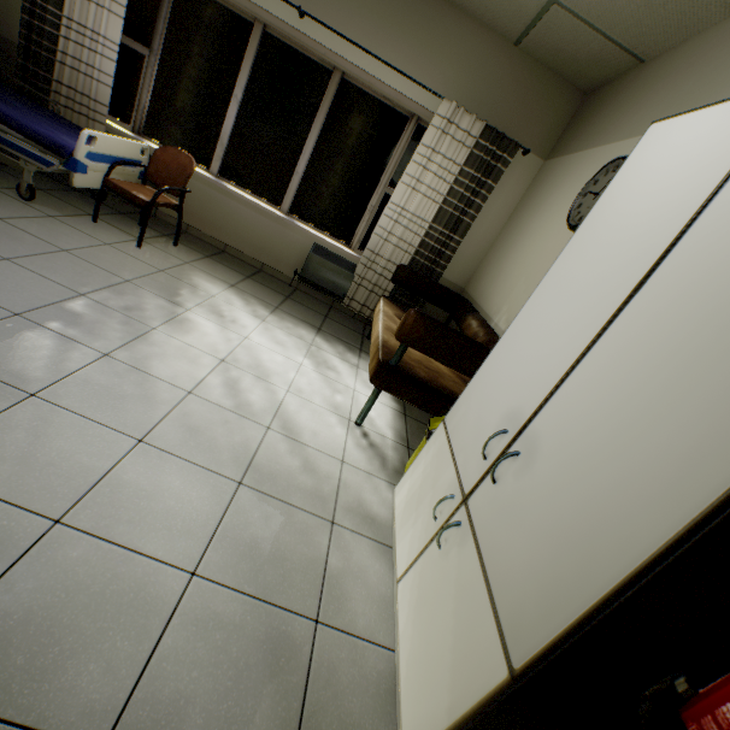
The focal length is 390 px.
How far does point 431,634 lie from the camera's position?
127cm

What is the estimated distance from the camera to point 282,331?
11.9ft

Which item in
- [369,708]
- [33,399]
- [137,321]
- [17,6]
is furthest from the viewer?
[17,6]

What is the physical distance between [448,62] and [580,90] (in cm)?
141

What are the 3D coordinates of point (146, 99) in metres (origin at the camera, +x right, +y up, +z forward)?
(-2.49, 3.02, 4.41)

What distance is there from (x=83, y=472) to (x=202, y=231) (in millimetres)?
3981

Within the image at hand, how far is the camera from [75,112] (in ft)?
13.8

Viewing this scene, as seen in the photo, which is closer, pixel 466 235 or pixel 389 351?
pixel 389 351

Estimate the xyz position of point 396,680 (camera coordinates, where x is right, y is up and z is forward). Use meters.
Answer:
(0.12, -1.17, 1.42)

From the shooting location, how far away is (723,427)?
2.44ft

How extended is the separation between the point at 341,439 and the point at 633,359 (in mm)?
1865

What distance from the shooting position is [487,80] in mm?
4083

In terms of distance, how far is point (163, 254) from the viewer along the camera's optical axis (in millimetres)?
3838

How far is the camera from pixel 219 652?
123cm

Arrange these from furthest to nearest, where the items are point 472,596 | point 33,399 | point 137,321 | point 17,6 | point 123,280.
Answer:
point 17,6 > point 123,280 > point 137,321 > point 33,399 > point 472,596

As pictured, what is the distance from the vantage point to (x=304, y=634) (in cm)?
141

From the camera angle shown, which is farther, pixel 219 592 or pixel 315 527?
pixel 315 527

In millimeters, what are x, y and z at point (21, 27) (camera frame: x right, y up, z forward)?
(-3547, 3482, 3998)

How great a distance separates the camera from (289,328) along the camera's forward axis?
379 centimetres

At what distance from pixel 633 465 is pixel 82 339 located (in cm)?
262

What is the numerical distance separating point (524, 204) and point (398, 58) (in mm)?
2013

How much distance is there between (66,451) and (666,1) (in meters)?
4.26

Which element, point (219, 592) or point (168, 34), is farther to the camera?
point (168, 34)
